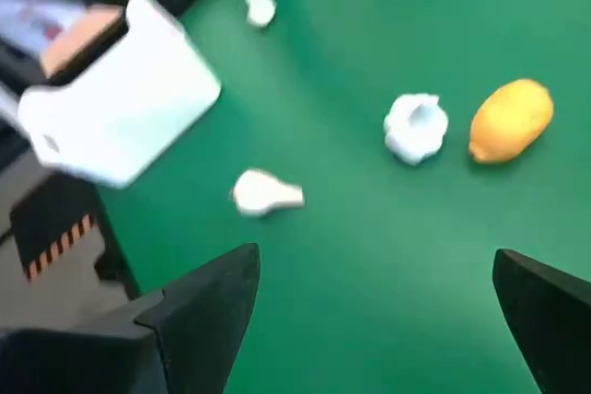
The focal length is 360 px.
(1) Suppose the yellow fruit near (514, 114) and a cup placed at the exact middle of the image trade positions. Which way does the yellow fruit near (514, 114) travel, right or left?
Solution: left
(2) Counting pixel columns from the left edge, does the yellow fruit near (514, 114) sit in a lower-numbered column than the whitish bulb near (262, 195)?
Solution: no
